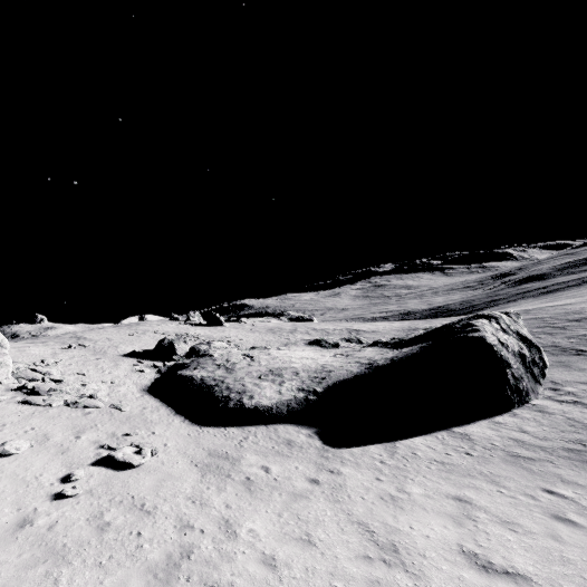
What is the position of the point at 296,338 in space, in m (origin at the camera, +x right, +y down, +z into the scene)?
(0.32, 6.50, 49.54)

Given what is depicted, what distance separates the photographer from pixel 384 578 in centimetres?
671

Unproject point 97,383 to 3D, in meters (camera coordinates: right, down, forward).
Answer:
(-11.85, 5.51, 21.14)

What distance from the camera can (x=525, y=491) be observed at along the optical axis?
10431 millimetres

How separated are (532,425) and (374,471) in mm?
9884

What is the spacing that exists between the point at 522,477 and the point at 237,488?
9.11m

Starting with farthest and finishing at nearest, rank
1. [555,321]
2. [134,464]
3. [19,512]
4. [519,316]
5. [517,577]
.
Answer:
[555,321] > [519,316] > [134,464] > [19,512] > [517,577]

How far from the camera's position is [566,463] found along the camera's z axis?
12476 millimetres

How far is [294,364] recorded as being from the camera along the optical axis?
78.6 ft

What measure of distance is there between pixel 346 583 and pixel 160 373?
22.2 meters

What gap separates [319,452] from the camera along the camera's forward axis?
1378 cm

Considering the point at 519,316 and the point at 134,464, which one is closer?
the point at 134,464

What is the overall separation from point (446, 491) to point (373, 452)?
144 inches

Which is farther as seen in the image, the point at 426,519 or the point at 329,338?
the point at 329,338

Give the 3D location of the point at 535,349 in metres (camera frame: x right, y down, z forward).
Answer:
(15.61, 3.75, 23.39)

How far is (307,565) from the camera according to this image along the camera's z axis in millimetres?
7080

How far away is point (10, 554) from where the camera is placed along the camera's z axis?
23.6 ft

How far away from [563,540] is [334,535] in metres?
5.07

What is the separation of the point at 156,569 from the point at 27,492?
536 cm

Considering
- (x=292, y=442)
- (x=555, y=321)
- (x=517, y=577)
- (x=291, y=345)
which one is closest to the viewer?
(x=517, y=577)

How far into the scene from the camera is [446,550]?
7634 millimetres

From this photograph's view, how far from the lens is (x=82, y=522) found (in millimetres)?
8410

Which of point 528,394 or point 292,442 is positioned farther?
point 528,394
